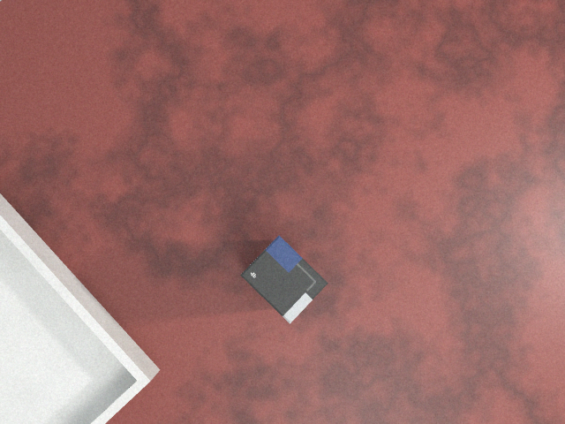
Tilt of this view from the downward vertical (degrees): 6
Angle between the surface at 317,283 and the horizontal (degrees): 1
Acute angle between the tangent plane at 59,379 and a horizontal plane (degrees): 0
